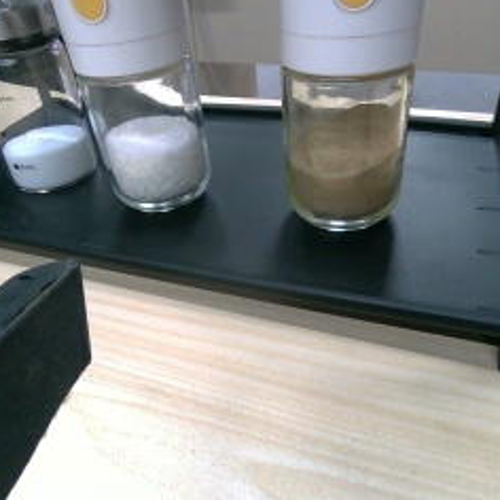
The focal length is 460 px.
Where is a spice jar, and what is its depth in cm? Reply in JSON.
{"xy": [348, 28], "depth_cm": 17.3}
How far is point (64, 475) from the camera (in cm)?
15.7
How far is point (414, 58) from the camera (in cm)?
19.3
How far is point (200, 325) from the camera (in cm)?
20.9
